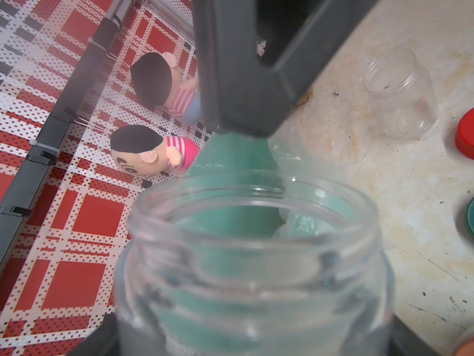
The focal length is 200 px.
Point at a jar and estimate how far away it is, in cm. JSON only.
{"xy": [397, 82], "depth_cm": 26.3}
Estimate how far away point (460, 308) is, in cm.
24.3
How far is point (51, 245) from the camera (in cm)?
34.4
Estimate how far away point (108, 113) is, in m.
0.454
